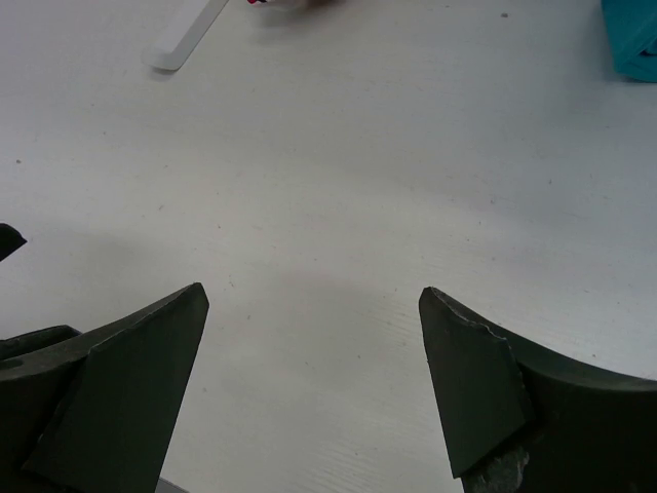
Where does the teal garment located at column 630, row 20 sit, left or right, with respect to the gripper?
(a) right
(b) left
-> a
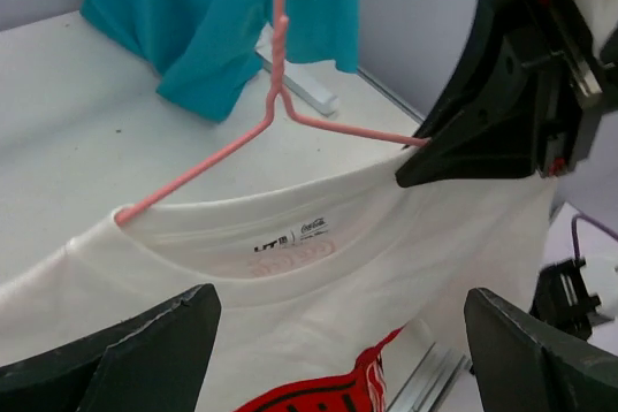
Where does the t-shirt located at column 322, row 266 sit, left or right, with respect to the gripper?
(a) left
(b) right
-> a
